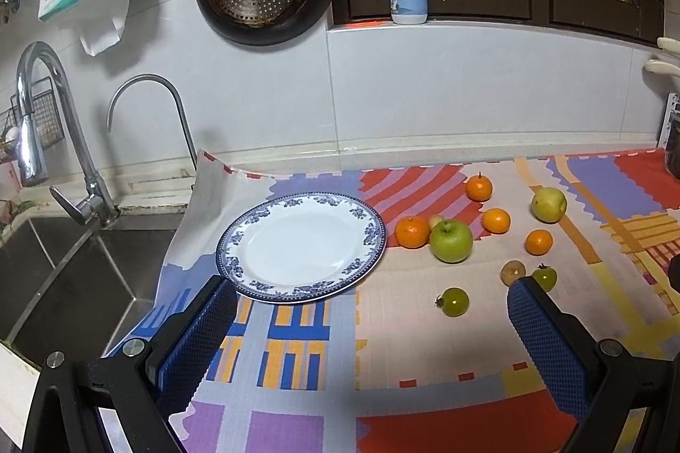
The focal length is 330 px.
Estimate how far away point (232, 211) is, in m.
0.503
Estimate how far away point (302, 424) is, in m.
0.206
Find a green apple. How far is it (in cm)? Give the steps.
Location: (451, 240)
Opposite edges: (429, 241), (473, 241)
Span in pixels = 473 - 429 = 44 px
Real span ≈ 4.9 cm
Distance from the camera = focal length × real span / span in pixels = 330 × 4.9 / 44 = 36.8 cm
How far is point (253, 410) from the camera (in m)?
0.215
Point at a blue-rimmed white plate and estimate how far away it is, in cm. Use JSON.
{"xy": [300, 247], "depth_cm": 40.6}
